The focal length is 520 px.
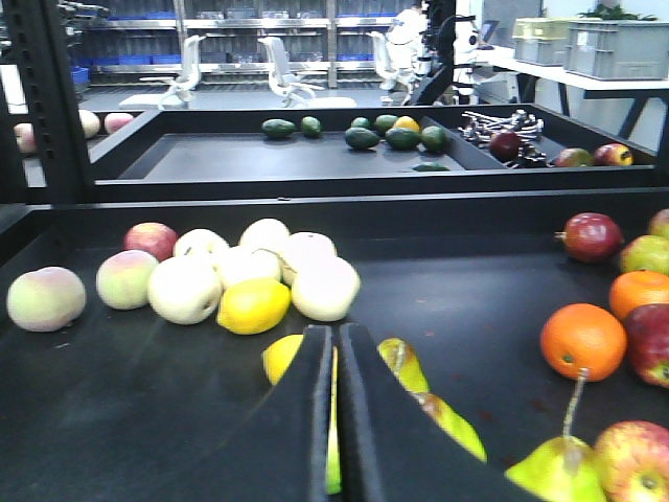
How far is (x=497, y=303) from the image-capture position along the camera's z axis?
687 mm

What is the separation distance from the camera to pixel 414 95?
262.2cm

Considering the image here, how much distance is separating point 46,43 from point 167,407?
0.59m

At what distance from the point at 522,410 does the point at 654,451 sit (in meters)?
0.14

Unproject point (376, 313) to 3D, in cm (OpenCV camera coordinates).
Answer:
(5.7, 10.1, 66.5)

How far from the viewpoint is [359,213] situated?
2.820ft

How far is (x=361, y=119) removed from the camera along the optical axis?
5.060ft

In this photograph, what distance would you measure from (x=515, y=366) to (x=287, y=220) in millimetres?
429

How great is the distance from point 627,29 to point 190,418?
7.435 ft

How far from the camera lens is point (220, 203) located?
842mm

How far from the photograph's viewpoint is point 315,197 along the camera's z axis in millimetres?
953

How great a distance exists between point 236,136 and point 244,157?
9.31 inches

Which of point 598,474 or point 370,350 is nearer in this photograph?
point 370,350

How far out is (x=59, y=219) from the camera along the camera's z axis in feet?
2.75

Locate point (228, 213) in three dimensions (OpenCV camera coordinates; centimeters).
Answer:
(-16.9, -3.4, 84.2)

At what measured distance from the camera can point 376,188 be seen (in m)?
0.95

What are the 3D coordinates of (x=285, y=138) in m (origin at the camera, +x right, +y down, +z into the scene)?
(-0.138, -0.287, 1.544)

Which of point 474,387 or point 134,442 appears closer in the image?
point 134,442

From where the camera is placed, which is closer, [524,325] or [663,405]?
[663,405]

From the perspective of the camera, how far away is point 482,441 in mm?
471

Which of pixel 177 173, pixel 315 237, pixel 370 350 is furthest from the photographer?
pixel 177 173

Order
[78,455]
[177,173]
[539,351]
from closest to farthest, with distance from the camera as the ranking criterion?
[78,455] → [539,351] → [177,173]

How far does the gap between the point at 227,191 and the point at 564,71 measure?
2138mm
